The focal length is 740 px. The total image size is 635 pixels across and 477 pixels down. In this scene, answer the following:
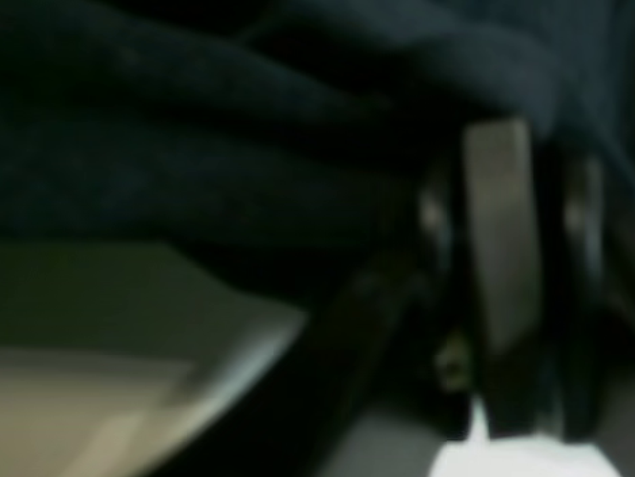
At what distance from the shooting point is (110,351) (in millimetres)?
181

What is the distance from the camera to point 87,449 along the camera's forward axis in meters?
0.180

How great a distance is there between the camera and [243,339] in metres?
0.179

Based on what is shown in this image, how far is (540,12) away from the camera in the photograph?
0.534ft

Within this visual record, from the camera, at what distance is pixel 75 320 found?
18.1 cm

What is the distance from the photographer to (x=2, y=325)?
0.181 meters

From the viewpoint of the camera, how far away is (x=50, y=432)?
0.181m
